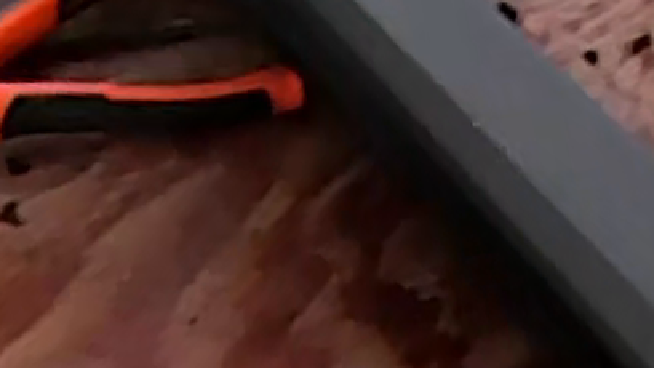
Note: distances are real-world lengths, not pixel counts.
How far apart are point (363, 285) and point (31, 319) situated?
102 millimetres

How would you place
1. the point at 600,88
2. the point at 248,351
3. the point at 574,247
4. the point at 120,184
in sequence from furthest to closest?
the point at 600,88, the point at 120,184, the point at 248,351, the point at 574,247

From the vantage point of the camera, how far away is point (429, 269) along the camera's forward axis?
402 millimetres

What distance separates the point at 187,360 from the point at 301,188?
7.7 centimetres

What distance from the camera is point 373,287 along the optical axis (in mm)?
399

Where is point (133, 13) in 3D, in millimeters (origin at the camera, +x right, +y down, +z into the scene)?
(-73, -64, 473)

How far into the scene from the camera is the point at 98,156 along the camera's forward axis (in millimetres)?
424

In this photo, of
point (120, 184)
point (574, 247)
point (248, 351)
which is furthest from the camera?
point (120, 184)

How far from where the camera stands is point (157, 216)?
41.2 cm

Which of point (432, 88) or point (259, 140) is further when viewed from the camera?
point (259, 140)

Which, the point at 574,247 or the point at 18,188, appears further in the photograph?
the point at 18,188

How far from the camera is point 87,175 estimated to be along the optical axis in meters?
0.420

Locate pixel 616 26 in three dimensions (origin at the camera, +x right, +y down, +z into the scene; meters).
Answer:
(0.115, -0.062, 0.499)

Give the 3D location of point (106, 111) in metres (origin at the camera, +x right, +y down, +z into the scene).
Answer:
(-0.074, -0.024, 0.421)

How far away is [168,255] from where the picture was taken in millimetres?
403

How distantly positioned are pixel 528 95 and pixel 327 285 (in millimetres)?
92

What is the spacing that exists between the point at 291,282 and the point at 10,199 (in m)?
0.096

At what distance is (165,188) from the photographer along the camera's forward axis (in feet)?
1.387

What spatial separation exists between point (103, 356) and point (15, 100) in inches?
3.74

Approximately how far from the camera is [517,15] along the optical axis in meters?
0.502

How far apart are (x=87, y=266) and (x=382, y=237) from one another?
0.095 m

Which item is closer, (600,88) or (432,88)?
(432,88)

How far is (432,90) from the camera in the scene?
13.02 inches
